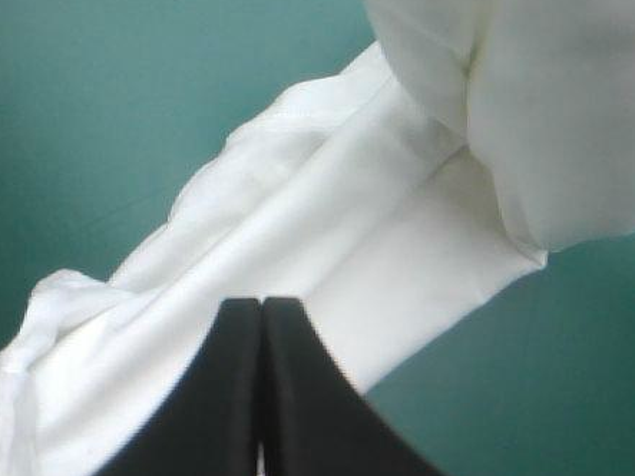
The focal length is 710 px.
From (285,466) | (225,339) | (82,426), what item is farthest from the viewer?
(82,426)

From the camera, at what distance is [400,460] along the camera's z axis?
0.076 m

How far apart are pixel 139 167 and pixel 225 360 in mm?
267

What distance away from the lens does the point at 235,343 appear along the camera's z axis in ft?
0.326

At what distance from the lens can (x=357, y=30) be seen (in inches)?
14.65

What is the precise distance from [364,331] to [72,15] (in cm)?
21.6

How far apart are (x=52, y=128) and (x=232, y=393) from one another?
29.0 cm

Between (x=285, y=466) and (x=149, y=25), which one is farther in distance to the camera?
(x=149, y=25)

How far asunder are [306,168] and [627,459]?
0.207 metres

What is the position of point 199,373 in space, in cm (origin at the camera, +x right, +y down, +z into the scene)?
(-1.5, 1.7, 9.2)

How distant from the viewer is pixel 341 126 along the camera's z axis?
346mm

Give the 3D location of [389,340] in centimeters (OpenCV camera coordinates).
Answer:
(3.3, 4.8, 34.7)

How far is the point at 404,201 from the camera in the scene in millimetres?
348

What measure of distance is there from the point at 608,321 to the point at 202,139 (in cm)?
22.2

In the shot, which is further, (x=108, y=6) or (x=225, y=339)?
(x=108, y=6)

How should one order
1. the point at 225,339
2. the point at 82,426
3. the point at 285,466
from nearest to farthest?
the point at 285,466 → the point at 225,339 → the point at 82,426

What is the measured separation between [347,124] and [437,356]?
0.121 m

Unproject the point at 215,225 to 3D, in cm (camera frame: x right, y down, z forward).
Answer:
(-4.9, -0.6, 33.9)

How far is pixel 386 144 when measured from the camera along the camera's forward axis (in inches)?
13.55

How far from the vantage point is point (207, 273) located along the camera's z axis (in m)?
0.323

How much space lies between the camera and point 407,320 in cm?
34.9

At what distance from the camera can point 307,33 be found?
1.206 ft

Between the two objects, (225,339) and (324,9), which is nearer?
(225,339)
